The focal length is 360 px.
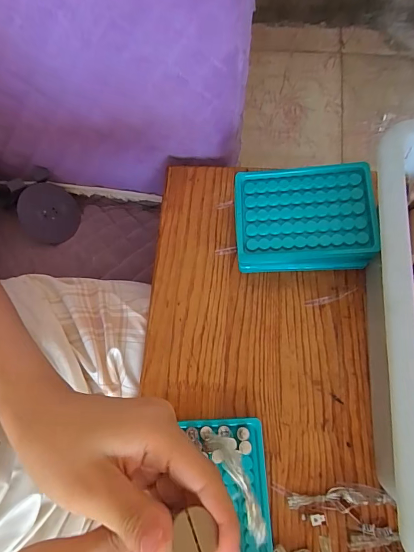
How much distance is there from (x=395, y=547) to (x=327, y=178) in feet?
1.083

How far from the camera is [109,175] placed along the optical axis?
501 mm

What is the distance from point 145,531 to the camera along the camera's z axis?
0.462 ft

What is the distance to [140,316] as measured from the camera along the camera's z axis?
39.1 cm

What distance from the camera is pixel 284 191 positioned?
14.52 inches

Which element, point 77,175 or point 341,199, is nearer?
point 341,199

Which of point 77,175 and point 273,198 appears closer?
point 273,198

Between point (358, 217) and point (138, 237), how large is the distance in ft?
0.957

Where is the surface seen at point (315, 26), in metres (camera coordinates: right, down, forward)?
(0.335, -0.771, 1.172)

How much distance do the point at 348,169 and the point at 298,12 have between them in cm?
111.5

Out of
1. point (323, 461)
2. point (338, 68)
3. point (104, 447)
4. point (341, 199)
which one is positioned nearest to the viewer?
point (104, 447)

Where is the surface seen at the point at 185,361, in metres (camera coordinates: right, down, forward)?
(-0.022, 0.087, 0.360)

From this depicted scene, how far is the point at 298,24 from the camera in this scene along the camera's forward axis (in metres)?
1.197

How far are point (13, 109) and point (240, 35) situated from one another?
0.869 ft

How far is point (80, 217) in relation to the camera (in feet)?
1.735

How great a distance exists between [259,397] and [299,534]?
0.385 feet

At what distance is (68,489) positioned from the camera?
15.5 centimetres

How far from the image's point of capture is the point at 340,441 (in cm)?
32.8

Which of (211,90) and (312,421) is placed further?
(211,90)

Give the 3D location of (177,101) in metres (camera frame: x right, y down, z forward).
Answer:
(-0.031, -0.182, 0.391)

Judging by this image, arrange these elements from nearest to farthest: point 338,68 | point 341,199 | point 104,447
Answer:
point 104,447, point 341,199, point 338,68

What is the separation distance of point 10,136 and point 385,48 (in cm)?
115.2

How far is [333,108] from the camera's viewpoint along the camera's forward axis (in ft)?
3.528
